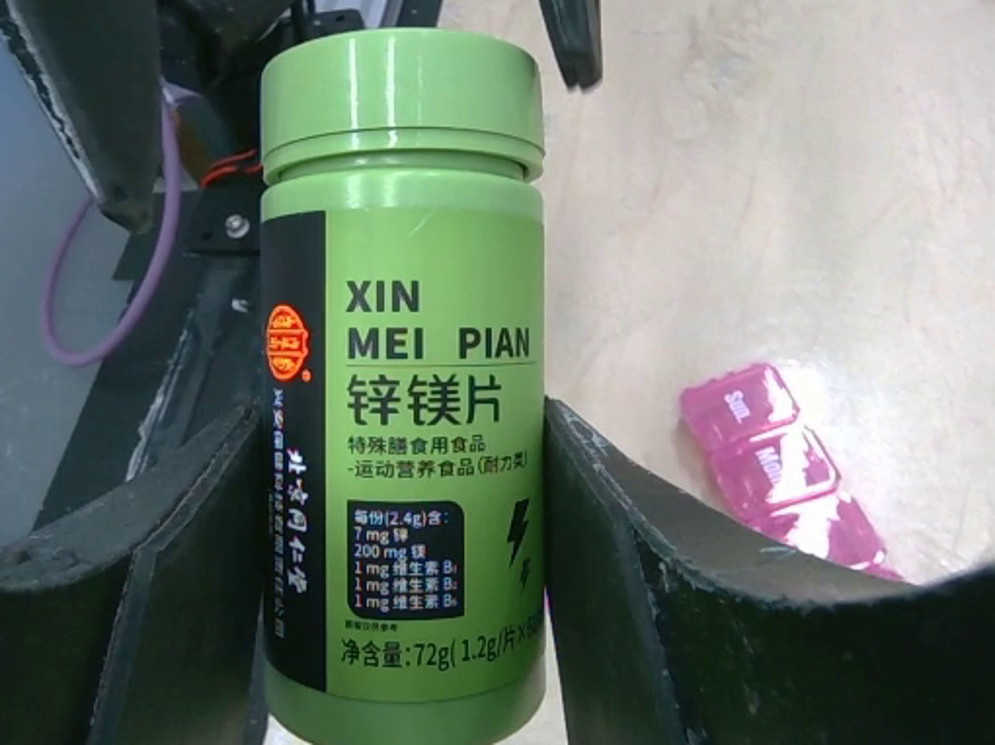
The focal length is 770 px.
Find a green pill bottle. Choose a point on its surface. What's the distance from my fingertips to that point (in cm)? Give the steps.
Where the fingertips would meet: at (406, 416), depth ≈ 14.9 cm
Green pill bottle: at (404, 311), depth ≈ 11.0 cm
Forward = object depth − fingertip depth = 11.0 − 14.9 = -3.9 cm
Right of the fingertips ≈ 0.0 cm
Down from the fingertips ≈ -2.0 cm
Straight-line distance = √(forward² + right² + down²) = √((-3.9)² + 0.0² + (-2.0)²) = 4.4 cm
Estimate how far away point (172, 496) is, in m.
0.095
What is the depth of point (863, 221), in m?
0.346
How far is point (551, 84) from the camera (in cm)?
44.6
